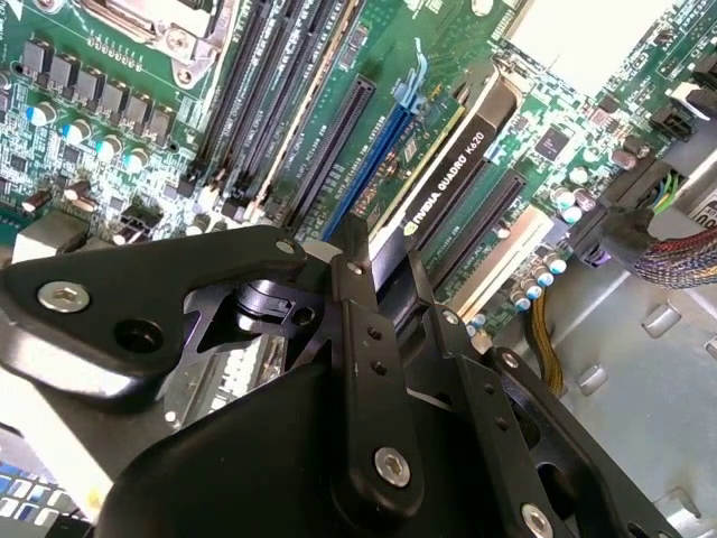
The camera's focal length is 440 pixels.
Compute the depth of the gpu at x=448, y=186 in camera coordinates. (Unit: meters)
Answer: 0.132 m
Checking: how far is the surface at x=273, y=152 from my camera right now? (Unit: meters)
Answer: 0.201 m
Is the separation between the surface at x=138, y=198 and the camera under 0.4 m? Answer yes or no.
Answer: yes
Need to know if the surface at x=167, y=181 is further from the camera than the surface at x=566, y=54. Answer yes or no.
Answer: yes
What is the depth value of the surface at x=267, y=74? (Unit: meters)
Answer: 0.183 m
Length of the straight line joining the gpu at x=448, y=186 and the surface at x=273, y=152? (Unit: meters)
Answer: 0.098 m
